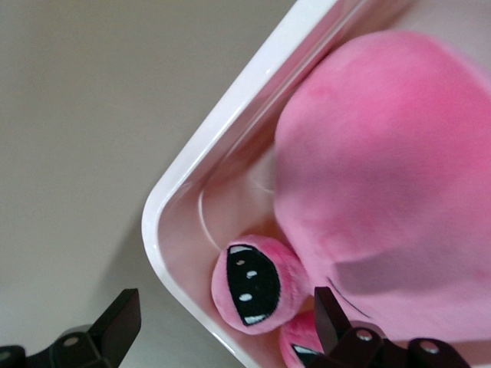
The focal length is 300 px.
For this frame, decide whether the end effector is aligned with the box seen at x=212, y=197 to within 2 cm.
no
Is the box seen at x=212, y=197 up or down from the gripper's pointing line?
Shift up.
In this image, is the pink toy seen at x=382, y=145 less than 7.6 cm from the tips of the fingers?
no
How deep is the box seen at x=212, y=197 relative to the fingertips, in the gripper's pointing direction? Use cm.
Estimated 7.5 cm.
